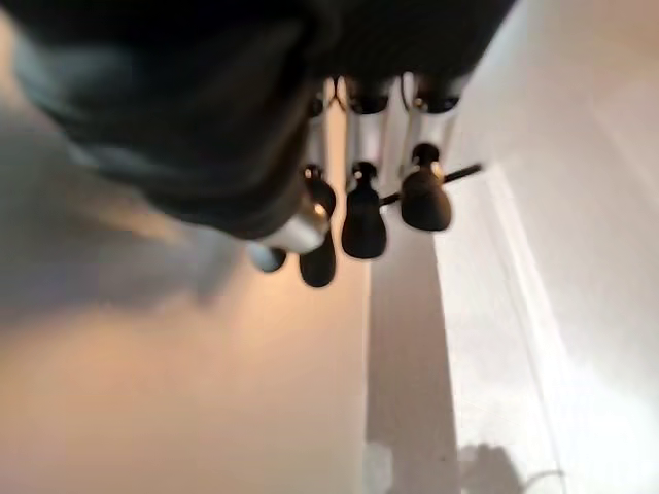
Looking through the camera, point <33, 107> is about 0.12 metres away.
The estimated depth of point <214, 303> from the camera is 0.16 metres.
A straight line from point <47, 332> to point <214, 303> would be 0.06 metres long.
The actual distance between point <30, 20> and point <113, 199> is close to 0.10 metres.
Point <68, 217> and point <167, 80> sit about 0.10 metres from each other.
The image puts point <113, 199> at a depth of 0.13 metres.
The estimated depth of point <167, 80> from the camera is 0.05 metres.
